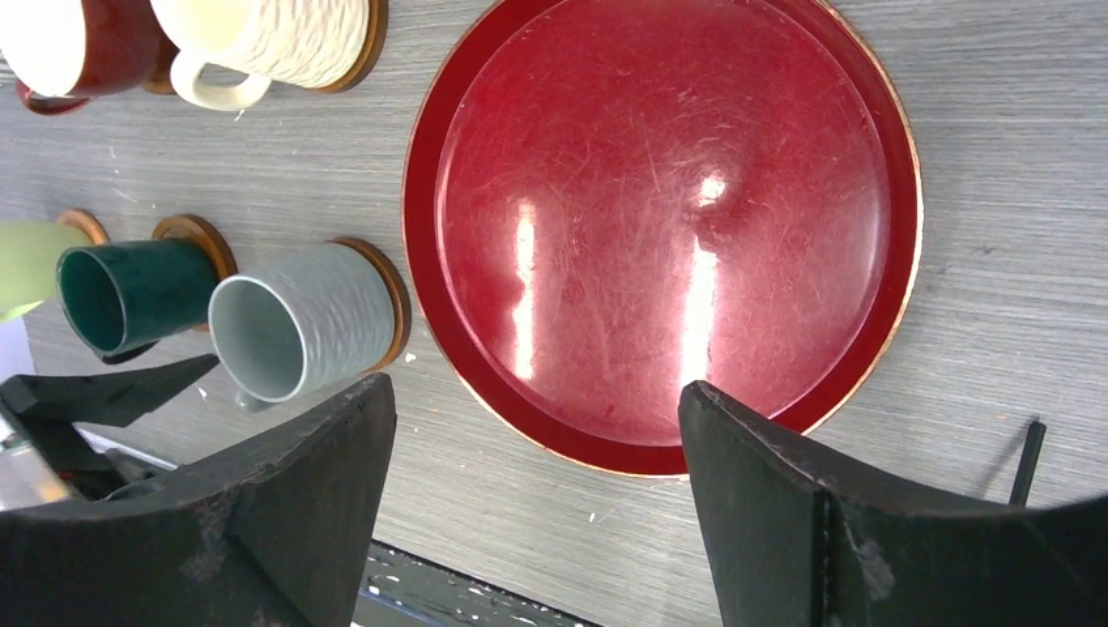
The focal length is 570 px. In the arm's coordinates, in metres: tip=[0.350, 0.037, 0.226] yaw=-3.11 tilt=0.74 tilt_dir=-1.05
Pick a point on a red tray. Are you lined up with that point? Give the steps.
Red tray: at (663, 205)
Where the gripper would land if lowered straight down: (682, 274)
Offset right in the image ≈ -0.013 m
Offset up in the image ≈ 0.040 m
Image right, in the arm's axes = (cos(yaw), sin(yaw)) = (cos(-3.11), sin(-3.11)) = (-1.000, -0.032)
Image up, in the arm's axes = (-sin(yaw), cos(yaw)) = (0.032, -1.000)
Move = offset right × image right + offset up × image up = -0.013 × (-1.000, -0.032) + 0.040 × (0.032, -1.000) = (0.014, -0.040) m
Target = tip + move = (0.350, 0.037) + (0.014, -0.040) = (0.364, -0.003) m
Length of the move = √(0.014² + (-0.040)²) = 0.042 m
Lined up (within 0.02 m)? 0.042 ≥ 0.02, so no
